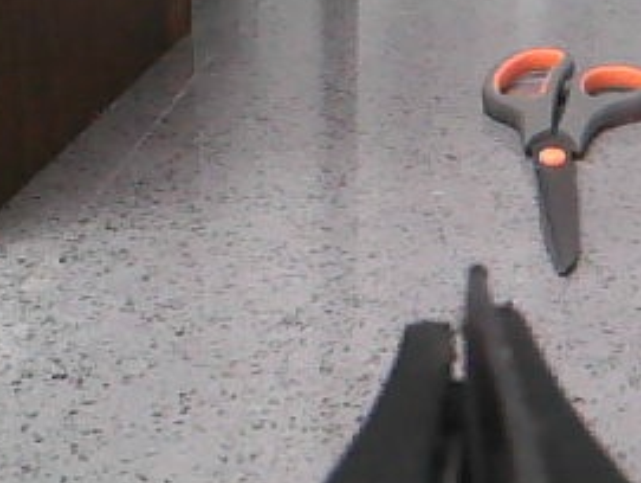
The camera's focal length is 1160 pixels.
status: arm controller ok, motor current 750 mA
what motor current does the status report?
the motor current is 750 mA.
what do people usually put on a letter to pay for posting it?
a postage stamp
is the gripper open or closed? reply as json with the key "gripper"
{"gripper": "closed"}
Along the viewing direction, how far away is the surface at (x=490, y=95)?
approx. 49.0 centimeters
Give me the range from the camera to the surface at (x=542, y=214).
approx. 40.1 centimeters
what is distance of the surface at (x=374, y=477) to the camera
approx. 8.6 centimeters
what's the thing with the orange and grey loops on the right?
it's a pair of scissors.
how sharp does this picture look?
a bit blurry and low-res
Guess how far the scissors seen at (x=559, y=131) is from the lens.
approx. 45.7 centimeters
